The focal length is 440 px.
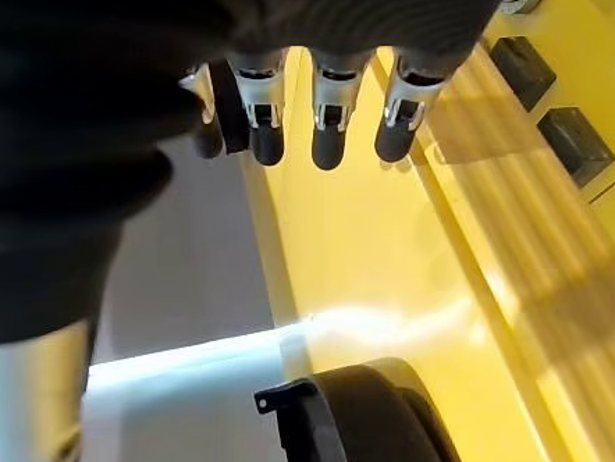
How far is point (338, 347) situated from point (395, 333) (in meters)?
0.094

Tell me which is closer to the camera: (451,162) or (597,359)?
(597,359)

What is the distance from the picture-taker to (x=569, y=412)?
0.146 meters

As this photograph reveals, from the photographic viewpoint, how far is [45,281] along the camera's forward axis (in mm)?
61

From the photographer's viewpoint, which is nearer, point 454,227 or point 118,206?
point 118,206

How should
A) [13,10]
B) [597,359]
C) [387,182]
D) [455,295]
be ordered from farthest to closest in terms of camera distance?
[387,182] > [455,295] > [597,359] > [13,10]

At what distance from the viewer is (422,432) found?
0.199 m

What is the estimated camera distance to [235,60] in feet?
0.419

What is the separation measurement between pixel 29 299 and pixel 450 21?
0.304 feet

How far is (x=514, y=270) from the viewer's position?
165 mm

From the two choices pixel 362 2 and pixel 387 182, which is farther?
pixel 387 182

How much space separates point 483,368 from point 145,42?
15.8cm

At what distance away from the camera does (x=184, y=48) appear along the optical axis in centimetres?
6.4

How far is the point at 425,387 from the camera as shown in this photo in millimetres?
208

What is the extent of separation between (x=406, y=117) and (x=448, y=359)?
0.346ft

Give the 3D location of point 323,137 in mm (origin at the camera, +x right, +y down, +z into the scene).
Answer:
(6, -34, 160)

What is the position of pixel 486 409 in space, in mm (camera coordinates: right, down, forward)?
(65, 65, 169)

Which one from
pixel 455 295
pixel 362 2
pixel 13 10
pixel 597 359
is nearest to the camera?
pixel 13 10

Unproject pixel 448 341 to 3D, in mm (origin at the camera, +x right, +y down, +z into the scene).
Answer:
(58, 46, 190)

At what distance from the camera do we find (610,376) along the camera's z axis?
14.8 centimetres

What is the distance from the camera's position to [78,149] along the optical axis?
0.055 meters

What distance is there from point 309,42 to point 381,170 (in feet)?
0.483

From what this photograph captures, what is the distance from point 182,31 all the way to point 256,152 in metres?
0.122
